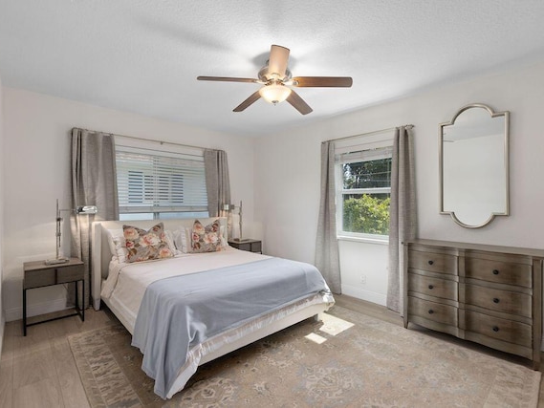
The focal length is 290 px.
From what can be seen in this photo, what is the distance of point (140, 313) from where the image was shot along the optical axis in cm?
245

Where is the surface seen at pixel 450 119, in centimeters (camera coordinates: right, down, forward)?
(192, -90, 306)

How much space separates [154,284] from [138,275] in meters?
0.44

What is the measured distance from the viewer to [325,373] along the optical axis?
7.37ft

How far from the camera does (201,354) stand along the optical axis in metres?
2.11

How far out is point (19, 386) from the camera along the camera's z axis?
6.86 feet

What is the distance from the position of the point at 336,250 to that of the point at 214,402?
8.54 feet

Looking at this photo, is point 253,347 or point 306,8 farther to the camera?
point 253,347

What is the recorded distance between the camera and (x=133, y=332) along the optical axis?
2506mm

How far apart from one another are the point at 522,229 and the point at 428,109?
5.02ft

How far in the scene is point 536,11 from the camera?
1868 mm

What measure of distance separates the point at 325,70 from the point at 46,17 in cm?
217

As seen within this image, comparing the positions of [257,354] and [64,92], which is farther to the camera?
[64,92]

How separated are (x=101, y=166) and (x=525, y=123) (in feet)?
15.3

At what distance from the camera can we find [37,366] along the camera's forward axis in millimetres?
2337

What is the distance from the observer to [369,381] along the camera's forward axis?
84.3 inches

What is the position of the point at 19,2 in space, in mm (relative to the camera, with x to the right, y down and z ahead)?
(-1582, -1266, 1839)

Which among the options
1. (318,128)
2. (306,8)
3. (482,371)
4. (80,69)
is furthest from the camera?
(318,128)

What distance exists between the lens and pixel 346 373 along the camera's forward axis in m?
2.24

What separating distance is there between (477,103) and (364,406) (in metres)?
2.92

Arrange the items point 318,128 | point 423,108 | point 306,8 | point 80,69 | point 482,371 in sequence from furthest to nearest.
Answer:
point 318,128
point 423,108
point 80,69
point 482,371
point 306,8

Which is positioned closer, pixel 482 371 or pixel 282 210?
pixel 482 371

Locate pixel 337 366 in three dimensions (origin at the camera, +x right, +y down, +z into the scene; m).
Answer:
(0.54, 1.32, 2.34)
